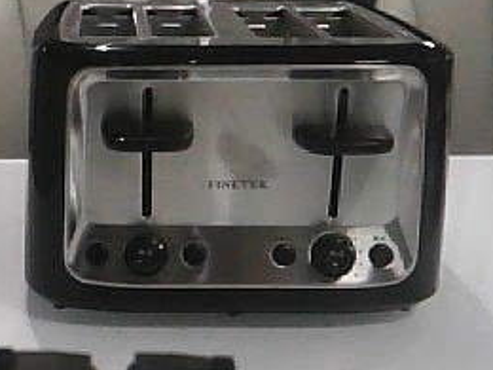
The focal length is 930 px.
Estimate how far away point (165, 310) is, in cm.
58.5
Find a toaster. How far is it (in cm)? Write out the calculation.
Position in the image: (236, 156)
Edge pixels: (29, 151), (446, 159)
Span in the image = sqrt((446 - 29)^2 + (159 - 151)^2) = 417 px
Physical span ≈ 25.2 cm
Depth = focal length * physical span / span in the image = 930 * 25.2 / 417 = 56.2 cm
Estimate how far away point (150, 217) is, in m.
0.574
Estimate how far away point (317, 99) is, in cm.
55.0
